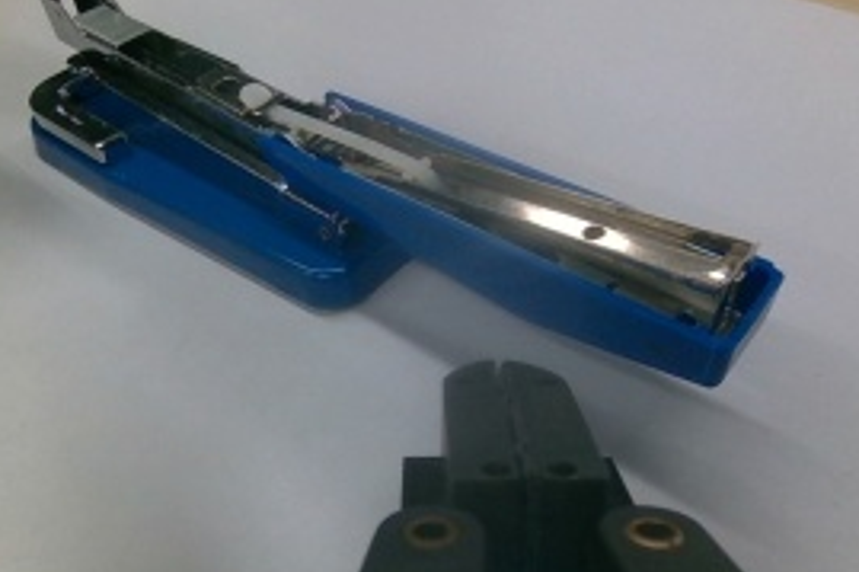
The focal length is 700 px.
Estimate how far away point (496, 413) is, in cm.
8.7
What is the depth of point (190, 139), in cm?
18.2
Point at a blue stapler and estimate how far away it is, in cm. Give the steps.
Position in the image: (320, 193)
Endpoints: (347, 306), (417, 124)
Span in pixels = √((417 - 347)² + (306 - 124)²) = 195 px
Physical span ≈ 4.5 cm
Distance from the camera = focal length · physical span / span in pixels = 700 · 4.5 / 195 = 16.2 cm
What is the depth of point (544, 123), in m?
0.21
